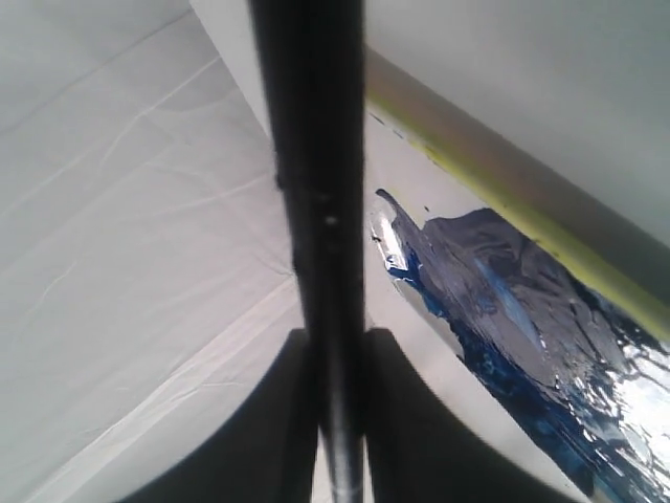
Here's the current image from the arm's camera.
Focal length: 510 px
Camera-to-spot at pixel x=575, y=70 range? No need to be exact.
About 4 inches.
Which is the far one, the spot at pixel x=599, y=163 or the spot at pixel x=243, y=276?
That would be the spot at pixel x=243, y=276.
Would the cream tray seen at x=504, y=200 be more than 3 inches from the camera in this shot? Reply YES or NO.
YES
